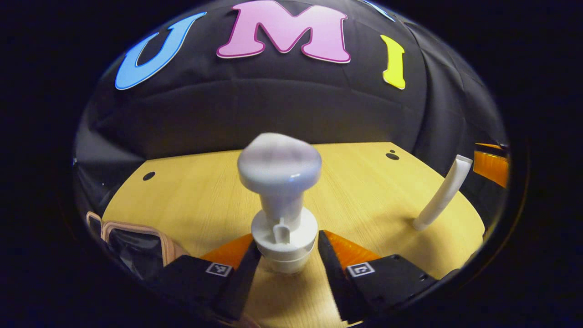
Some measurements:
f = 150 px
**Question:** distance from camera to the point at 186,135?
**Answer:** 366 mm

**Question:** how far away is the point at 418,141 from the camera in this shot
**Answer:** 587 mm

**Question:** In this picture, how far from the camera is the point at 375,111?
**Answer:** 440 mm

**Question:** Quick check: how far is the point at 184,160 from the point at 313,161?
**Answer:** 515 mm

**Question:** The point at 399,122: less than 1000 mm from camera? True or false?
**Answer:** true

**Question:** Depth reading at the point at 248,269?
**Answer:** 78 mm

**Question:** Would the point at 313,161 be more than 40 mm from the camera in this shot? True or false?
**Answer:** true

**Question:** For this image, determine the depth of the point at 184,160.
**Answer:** 402 mm

